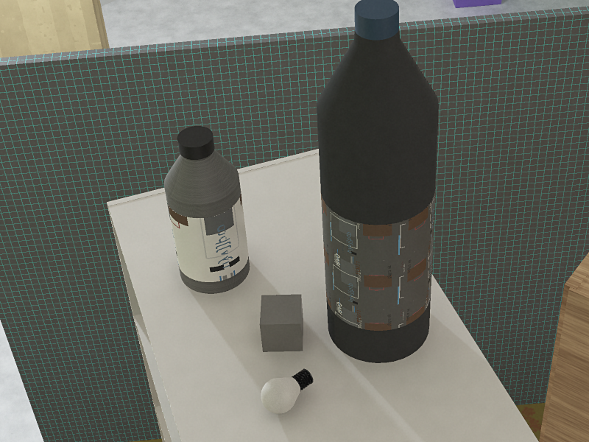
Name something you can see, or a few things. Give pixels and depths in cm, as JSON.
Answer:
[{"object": "cube", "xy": [281, 323], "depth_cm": 86.0}, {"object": "bulb", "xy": [284, 391], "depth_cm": 81.6}]

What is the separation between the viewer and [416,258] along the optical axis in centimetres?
80.0

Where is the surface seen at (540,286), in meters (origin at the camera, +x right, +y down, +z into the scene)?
(0.419, 0.112, 1.763)

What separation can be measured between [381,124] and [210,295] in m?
0.297

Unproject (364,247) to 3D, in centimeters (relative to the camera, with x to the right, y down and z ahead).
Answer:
(5.3, 2.0, 78.1)

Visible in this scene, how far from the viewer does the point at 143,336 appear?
3.683ft

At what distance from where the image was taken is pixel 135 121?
1.479m

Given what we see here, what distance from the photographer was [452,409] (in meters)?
0.825

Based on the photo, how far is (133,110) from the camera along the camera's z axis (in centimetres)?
146.7

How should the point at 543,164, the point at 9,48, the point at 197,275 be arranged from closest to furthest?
the point at 197,275 → the point at 543,164 → the point at 9,48

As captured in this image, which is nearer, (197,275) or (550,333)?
(197,275)

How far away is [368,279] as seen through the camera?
0.803 m

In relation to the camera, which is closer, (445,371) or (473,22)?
(445,371)

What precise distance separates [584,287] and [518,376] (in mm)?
1020

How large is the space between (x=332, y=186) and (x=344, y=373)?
0.181 m

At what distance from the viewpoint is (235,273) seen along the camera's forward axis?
93.3 centimetres

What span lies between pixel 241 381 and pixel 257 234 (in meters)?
0.181

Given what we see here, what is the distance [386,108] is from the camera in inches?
27.86
